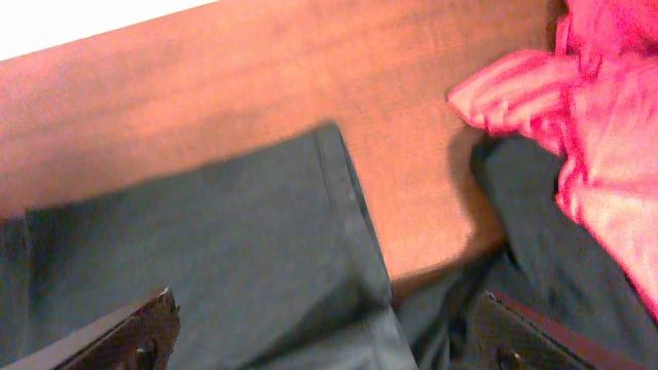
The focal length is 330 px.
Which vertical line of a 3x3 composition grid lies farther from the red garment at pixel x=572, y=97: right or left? left
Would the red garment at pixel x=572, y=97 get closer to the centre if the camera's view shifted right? yes
